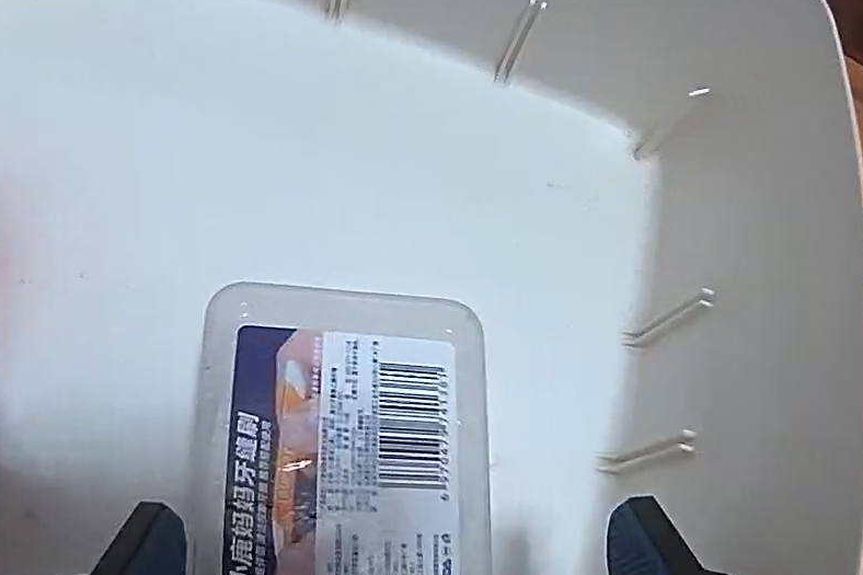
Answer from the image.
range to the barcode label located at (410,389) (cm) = 13.4
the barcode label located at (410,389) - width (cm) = 1.4
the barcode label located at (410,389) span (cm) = 2.5
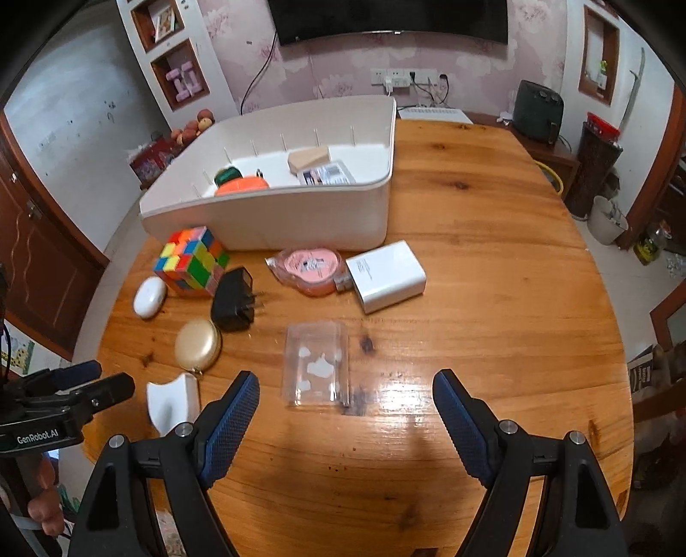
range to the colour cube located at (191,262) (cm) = 21.7
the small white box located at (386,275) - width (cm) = 5.6
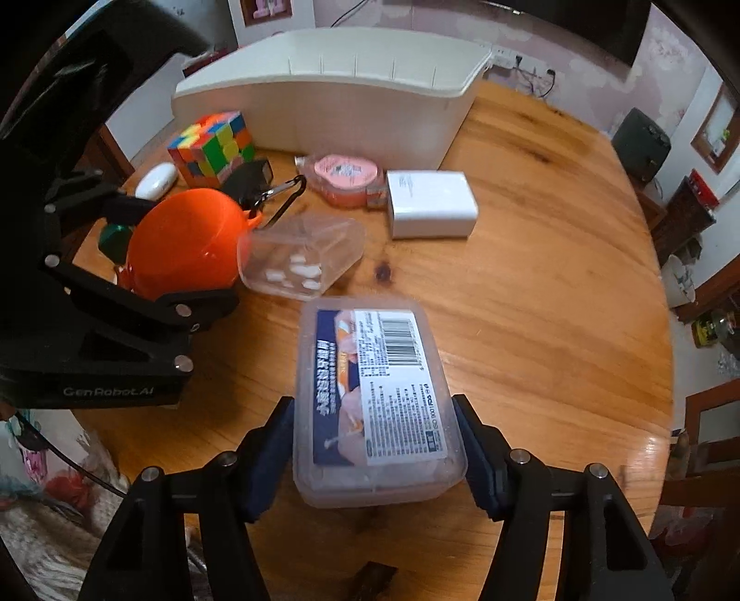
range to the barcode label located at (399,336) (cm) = 11.8
